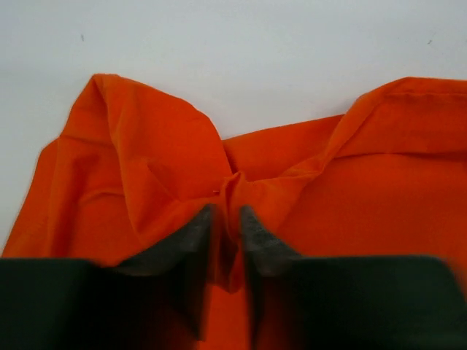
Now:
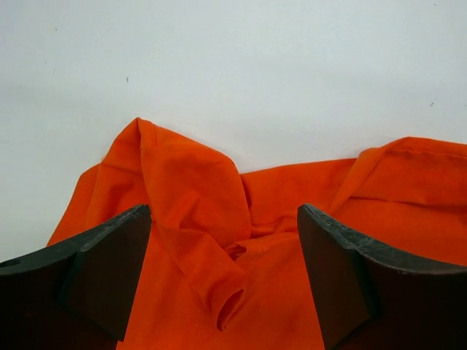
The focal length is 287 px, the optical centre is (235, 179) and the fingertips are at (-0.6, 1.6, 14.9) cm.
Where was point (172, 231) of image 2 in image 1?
[142, 200]
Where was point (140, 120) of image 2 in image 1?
[99, 76]
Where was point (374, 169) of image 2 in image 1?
[370, 118]
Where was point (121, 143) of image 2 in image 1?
[80, 109]
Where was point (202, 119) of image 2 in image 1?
[174, 76]
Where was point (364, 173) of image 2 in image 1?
[358, 123]
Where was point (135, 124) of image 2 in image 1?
[93, 83]
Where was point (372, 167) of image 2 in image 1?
[367, 115]
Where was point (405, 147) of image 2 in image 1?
[405, 90]
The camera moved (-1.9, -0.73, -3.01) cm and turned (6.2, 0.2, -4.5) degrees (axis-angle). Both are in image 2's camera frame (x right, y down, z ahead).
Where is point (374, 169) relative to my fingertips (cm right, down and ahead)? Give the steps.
Match in image 1: (370, 118)
Lens distortion: small
Corrected for the turn = (370, 118) rotated by (-6.2, -0.2, 4.5) degrees = (370, 160)
Parallax in y = 160 - 169 = -9 px, too small to triangulate
Depth by eye ≈ 29.0 cm
Right of the camera ≈ 14.2 cm
Down from the camera ≈ -1.0 cm
From the fingertips = (right, down, depth) - fingertips = (14.2, -1.0, 29.0) - (-0.6, 1.6, 14.9) = (14.8, -2.6, 14.1) cm
Would the fingertips close on that exact spot? no
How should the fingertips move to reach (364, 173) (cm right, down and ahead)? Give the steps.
Match in image 1: (358, 123)
Lens distortion: small
Corrected for the turn = (358, 123) rotated by (-6.2, -0.2, 4.5) degrees = (358, 164)
Parallax in y = 164 - 173 = -9 px, too small to triangulate
Depth by eye ≈ 28.0 cm
Right of the camera = (x - centre x) × depth / focal length = (364 - 235) × 28.0 / 287 = 12.6 cm
Down from the camera = (y - centre y) × depth / focal length = (173 - 179) × 28.0 / 287 = -0.6 cm
From the fingertips = (right, down, depth) - fingertips = (12.6, -0.6, 28.0) - (-0.6, 1.6, 14.9) = (13.2, -2.2, 13.1) cm
Would the fingertips close on that exact spot? no
